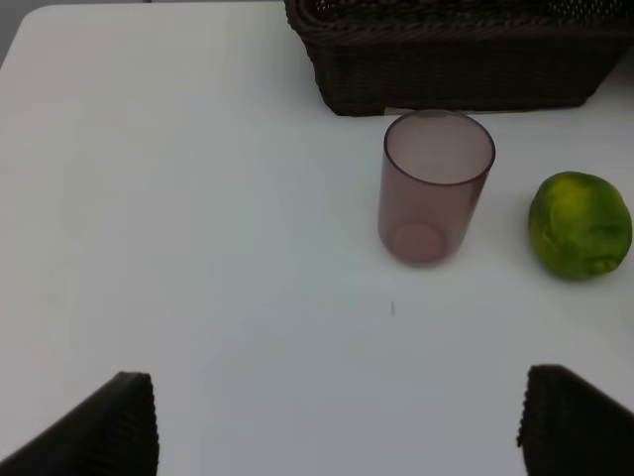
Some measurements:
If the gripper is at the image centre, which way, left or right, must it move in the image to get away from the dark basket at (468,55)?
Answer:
left
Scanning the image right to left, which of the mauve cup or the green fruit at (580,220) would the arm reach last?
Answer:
the mauve cup
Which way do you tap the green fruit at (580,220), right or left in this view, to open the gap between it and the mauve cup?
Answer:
right
